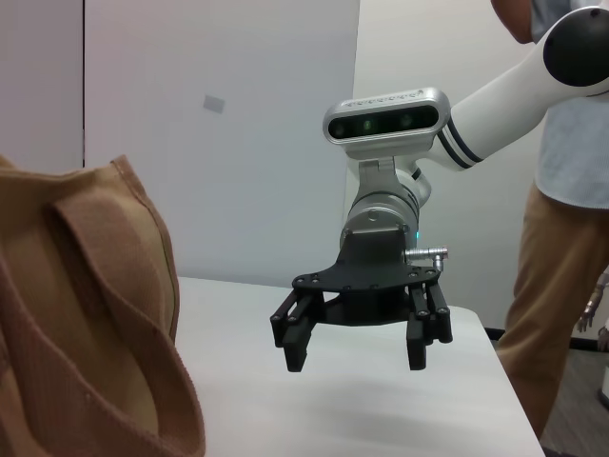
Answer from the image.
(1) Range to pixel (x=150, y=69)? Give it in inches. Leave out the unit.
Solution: 34
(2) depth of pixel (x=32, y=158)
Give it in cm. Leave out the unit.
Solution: 80
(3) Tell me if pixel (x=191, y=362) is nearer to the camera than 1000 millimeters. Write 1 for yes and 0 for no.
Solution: 1
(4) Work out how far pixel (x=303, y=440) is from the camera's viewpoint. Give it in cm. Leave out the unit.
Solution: 48
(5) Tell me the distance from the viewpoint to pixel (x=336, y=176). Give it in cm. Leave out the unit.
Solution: 87
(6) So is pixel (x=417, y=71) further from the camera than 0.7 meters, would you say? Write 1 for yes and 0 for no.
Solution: 1
